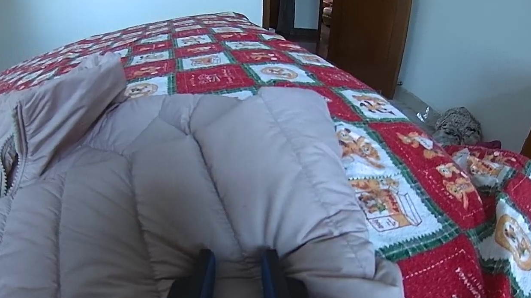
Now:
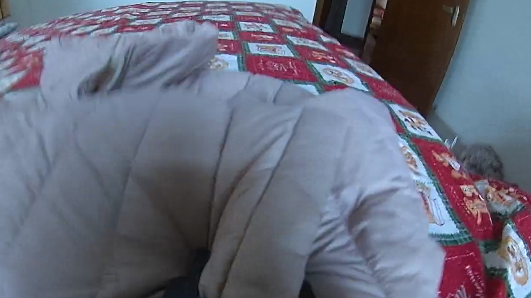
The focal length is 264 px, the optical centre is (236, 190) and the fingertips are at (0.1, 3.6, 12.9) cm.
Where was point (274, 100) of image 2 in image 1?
[189, 122]
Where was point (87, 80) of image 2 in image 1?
[9, 141]
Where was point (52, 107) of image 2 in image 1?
out of view
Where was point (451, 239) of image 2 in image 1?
[432, 239]
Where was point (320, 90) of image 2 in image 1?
[255, 93]
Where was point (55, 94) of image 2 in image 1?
out of view
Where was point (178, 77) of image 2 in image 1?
[88, 121]
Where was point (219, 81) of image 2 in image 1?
[133, 113]
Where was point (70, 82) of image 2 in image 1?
out of view
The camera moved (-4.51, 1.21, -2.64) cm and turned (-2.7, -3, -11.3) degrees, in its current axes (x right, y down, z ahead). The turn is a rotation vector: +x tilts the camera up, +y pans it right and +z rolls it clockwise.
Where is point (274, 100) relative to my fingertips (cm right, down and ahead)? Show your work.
Match in image 1: (189, 122)
Lens distortion: small
With the camera's turn undone = (189, 122) rotated by (2.7, 3, 11.3) degrees = (218, 102)
Parallax in x = 218 - 274 = -56 px
Pixels from centre = 218 - 236 = -18 px
Depth = (focal length * move right - pixels from centre * move ahead) / parallax = (264 * (-4.51) - (-18) * (-2.64)) / (-56) = (-1190.64 - 47.52) / (-56) = -1238.16 / (-56) = 22.1 cm
Right of the camera ≈ 3.3 cm
Down from the camera ≈ -8.0 cm
From the fingertips = (right, down, depth) - fingertips = (3.3, -8.0, 22.1) - (0.1, 3.6, 12.9) = (3.2, -11.6, 9.2) cm
Between the fingers? no
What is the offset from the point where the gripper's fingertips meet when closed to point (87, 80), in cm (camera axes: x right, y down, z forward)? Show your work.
Match in image 1: (9, 141)
Lens distortion: too large to triangulate
Depth ≈ 20.9 cm
Right of the camera ≈ -14.5 cm
Down from the camera ≈ -10.7 cm
From the fingertips = (right, down, depth) - fingertips = (-14.5, -10.7, 20.9) - (0.1, 3.6, 12.9) = (-14.6, -14.3, 8.0) cm
Between the fingers? no
